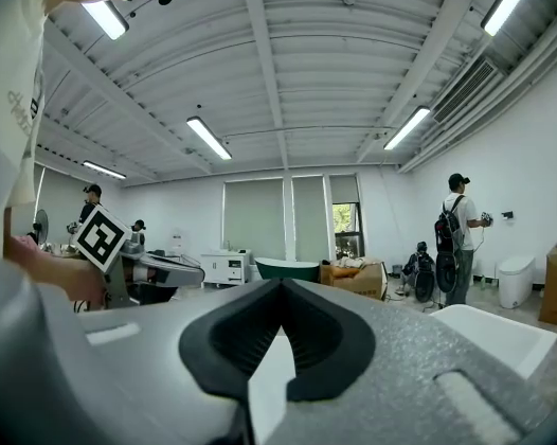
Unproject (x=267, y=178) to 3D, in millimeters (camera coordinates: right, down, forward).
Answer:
(-259, -1004, 3583)

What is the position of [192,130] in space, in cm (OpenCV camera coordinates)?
(-139.0, -142.5, 214.2)

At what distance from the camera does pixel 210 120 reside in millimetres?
1958

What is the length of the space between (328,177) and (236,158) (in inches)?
81.88

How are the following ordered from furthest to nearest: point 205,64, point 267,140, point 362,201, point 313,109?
point 362,201
point 267,140
point 313,109
point 205,64

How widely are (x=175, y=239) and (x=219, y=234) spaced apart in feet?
4.06

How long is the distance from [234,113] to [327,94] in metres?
1.26

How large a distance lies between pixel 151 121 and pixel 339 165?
363.4cm

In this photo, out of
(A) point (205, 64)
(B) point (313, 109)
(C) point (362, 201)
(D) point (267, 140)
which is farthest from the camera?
(C) point (362, 201)

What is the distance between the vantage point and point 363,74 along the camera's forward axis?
3.949ft

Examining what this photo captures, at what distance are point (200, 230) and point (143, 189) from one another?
2.48m

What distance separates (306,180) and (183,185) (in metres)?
3.12

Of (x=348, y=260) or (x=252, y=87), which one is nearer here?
(x=252, y=87)

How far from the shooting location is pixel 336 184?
3.45m

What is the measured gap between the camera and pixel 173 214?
12.275 feet

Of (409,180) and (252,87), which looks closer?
(252,87)

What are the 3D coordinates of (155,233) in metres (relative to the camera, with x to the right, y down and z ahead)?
(-3.303, 0.364, 3.756)

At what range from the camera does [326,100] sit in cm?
165.7

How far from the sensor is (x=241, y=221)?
3.59 meters

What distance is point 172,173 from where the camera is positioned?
368.8cm

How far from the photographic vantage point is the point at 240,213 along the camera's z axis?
361.5 centimetres

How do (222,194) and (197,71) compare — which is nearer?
(197,71)

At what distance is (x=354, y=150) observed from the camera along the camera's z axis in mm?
2904
